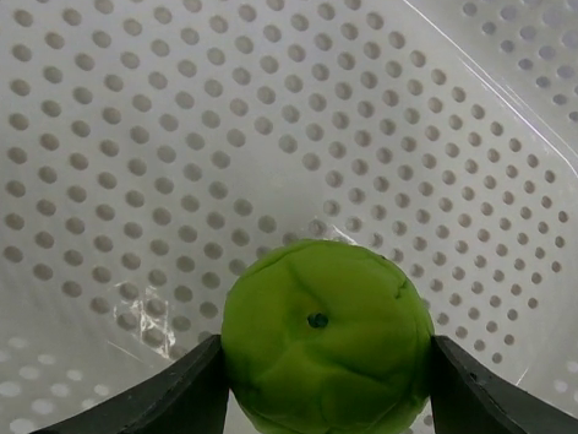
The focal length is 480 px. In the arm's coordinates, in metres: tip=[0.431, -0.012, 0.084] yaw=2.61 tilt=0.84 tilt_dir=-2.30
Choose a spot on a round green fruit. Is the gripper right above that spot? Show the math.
Round green fruit: at (327, 334)
Going straight down, the gripper lands at: (330, 345)
Gap right in the image ≈ -0.005 m
Gap up in the image ≈ 0.007 m
Image right, in the arm's axes = (cos(yaw), sin(yaw)) = (cos(2.61), sin(2.61)) = (-0.862, 0.507)
Image up, in the arm's axes = (-sin(yaw), cos(yaw)) = (-0.507, -0.862)
Move = gap right · image right + gap up · image up = -0.005 · (-0.862, 0.507) + 0.007 · (-0.507, -0.862) = (0.001, -0.009) m
New position = tip + move = (0.431, -0.012) + (0.001, -0.009) = (0.432, -0.021) m
Distance to move = √(0.001² + (-0.009)²) = 0.009 m
Lined up (within 0.02 m)? 0.009 < 0.02, so yes
